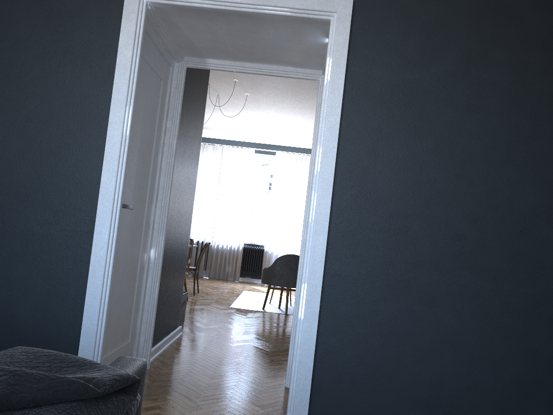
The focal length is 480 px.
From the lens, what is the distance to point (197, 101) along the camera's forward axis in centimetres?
423

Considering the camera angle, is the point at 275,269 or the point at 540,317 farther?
the point at 275,269

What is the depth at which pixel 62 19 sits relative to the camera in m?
2.51

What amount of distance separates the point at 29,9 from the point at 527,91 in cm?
261

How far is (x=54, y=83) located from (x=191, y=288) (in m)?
5.76

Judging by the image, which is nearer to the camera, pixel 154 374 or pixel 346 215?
pixel 346 215

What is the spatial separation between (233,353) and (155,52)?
2469 mm

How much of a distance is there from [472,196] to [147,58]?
6.60 feet

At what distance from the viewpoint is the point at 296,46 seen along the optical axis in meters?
3.01

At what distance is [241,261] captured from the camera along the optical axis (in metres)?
9.93

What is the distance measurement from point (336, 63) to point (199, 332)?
3169mm

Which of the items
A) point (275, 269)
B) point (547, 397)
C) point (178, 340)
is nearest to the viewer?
point (547, 397)

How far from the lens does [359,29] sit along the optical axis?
2.47 metres

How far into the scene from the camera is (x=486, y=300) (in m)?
2.38

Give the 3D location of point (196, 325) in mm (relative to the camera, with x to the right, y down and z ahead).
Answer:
(-837, 1159, 5031)

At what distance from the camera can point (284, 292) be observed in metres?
8.89

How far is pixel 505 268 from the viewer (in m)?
2.39

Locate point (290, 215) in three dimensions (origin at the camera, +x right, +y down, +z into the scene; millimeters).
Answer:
(296, 4, 9894)

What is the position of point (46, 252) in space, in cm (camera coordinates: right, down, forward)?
(-118, 19, 246)

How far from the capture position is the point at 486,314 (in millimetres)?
2378

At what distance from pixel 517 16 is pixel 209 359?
3087 millimetres

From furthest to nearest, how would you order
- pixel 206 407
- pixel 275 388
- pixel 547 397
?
pixel 275 388 → pixel 206 407 → pixel 547 397

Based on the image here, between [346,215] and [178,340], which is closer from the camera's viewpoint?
[346,215]
